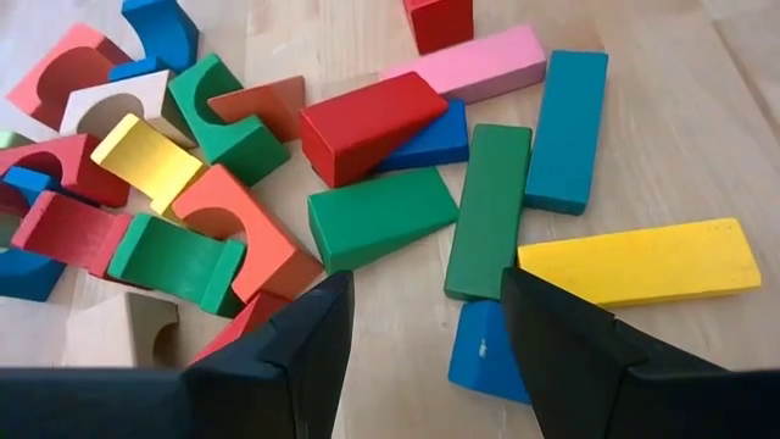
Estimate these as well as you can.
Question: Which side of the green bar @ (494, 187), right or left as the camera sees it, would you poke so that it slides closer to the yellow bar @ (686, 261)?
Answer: left

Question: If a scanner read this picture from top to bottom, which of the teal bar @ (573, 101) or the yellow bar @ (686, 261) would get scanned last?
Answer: the yellow bar

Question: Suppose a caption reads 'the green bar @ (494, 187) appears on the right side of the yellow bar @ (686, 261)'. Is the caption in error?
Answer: yes

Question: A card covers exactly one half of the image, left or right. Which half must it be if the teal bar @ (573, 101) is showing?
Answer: left

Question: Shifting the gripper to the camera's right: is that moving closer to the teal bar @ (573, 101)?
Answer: yes

